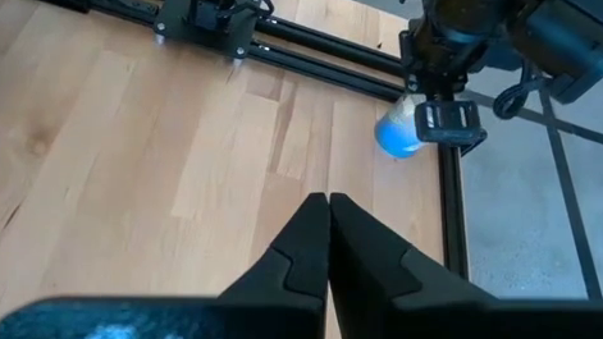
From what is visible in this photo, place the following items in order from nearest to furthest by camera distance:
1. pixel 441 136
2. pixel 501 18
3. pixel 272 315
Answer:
pixel 272 315 → pixel 501 18 → pixel 441 136

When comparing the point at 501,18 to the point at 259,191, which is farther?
the point at 259,191

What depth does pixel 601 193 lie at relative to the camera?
195.1 cm

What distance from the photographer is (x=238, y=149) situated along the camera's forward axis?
1.650 feet

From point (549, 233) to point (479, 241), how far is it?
1.208 ft

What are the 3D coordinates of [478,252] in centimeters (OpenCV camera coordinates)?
(65.8, 30.9, 157.8)

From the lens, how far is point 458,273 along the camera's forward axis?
50.9 cm

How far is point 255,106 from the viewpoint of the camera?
1.765 feet

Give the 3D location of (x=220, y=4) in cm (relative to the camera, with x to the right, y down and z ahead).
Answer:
(-10.2, -20.8, 50.4)

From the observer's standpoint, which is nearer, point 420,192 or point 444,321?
point 444,321

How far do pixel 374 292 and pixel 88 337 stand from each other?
0.146 feet

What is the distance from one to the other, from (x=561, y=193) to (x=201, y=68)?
1863 mm

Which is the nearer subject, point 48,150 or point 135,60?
point 48,150

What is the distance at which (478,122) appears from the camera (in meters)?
0.383

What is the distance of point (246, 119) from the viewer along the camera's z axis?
0.525 m

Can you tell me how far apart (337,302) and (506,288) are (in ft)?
5.498

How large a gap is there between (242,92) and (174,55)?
0.103m

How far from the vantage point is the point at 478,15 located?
31.3 centimetres

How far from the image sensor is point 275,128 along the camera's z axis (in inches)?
20.99

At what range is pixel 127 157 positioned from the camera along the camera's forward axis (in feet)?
1.488

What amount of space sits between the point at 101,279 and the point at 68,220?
0.070 m

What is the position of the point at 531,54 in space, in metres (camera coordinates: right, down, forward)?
(0.166, -0.083, 0.299)

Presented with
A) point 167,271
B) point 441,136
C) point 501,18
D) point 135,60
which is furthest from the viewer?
point 135,60
